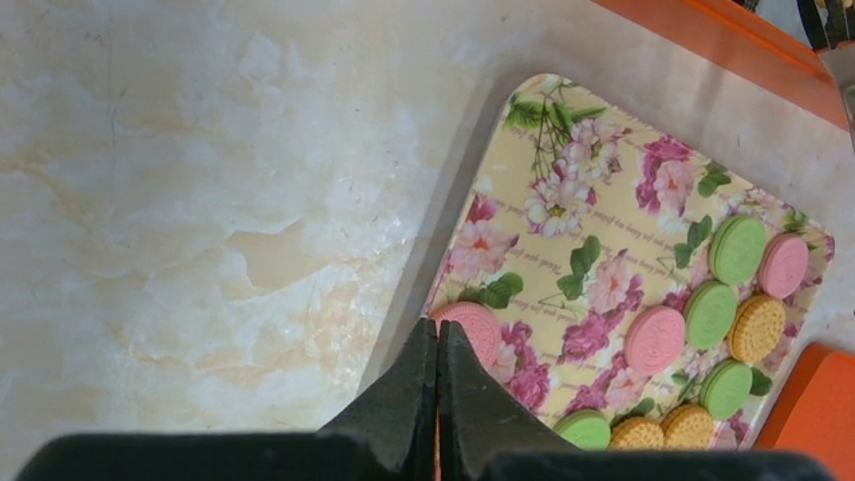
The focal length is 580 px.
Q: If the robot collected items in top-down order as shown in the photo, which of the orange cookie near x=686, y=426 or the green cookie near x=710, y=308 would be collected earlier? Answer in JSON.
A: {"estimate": "the green cookie"}
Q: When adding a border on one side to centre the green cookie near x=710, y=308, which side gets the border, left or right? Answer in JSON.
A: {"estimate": "right"}
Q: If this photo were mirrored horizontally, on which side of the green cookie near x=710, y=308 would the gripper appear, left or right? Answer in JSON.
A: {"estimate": "right"}
